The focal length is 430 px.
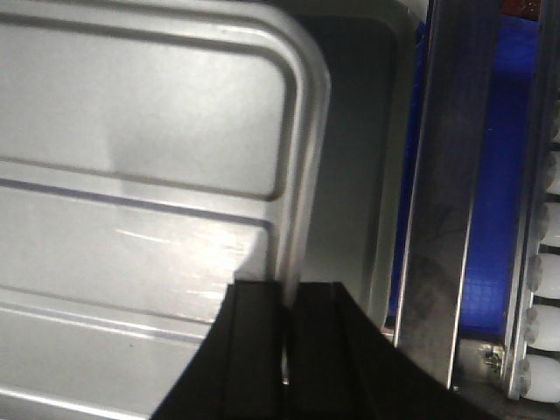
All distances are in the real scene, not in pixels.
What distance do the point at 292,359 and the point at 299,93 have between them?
0.065 metres

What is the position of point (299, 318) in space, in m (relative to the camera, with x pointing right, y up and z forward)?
(0.005, -0.028, 0.095)

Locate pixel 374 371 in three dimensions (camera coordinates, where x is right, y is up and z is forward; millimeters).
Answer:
(16, -30, 73)

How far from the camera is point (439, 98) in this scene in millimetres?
268

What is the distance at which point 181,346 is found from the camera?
136mm

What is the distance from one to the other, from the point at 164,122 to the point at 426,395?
0.303 ft

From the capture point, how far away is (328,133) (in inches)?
11.79

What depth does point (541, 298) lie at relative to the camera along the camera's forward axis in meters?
0.272

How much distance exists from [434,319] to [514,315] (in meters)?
0.057

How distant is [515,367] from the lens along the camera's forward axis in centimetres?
26.7

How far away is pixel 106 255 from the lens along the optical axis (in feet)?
0.429

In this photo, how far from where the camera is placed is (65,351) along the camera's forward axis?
0.471ft

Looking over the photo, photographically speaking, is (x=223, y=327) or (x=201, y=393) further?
(x=223, y=327)

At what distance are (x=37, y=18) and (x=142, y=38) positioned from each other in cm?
2.9

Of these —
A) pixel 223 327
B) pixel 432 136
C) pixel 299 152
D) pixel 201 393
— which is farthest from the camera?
pixel 432 136

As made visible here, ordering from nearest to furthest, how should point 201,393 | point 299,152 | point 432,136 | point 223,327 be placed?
point 201,393
point 223,327
point 299,152
point 432,136

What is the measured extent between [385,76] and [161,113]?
0.222 m

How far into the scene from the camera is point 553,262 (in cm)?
29.4

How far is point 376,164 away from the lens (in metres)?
0.299

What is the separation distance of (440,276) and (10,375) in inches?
8.70

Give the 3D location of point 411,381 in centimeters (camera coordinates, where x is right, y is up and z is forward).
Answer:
(2.2, -3.0, 7.0)

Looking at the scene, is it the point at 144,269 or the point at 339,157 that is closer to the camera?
the point at 144,269

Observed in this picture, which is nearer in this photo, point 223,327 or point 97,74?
point 223,327
